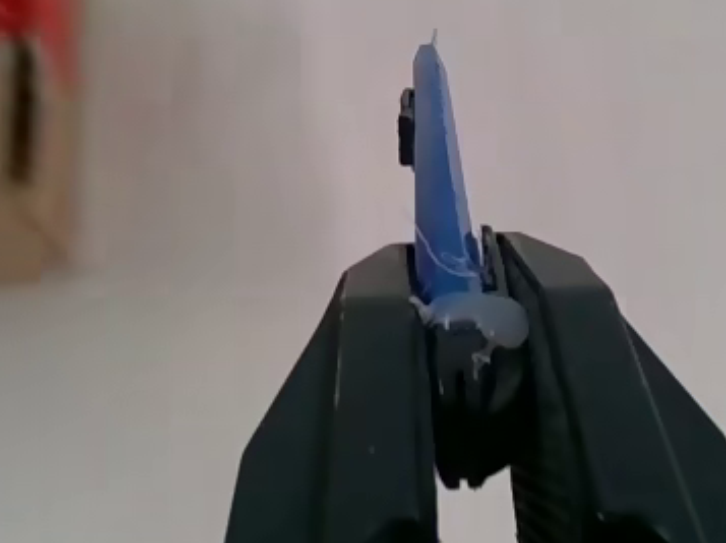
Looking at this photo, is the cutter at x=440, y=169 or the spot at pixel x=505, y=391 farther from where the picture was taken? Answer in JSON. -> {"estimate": "cutter at x=440, y=169"}
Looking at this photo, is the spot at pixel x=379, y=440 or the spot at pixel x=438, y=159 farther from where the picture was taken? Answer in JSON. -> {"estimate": "spot at pixel x=438, y=159"}
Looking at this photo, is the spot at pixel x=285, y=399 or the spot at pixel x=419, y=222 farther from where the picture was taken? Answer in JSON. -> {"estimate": "spot at pixel x=419, y=222"}
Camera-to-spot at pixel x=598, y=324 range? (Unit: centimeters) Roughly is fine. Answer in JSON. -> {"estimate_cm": 7}
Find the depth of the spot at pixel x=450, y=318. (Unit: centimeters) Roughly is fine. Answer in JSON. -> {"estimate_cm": 8}
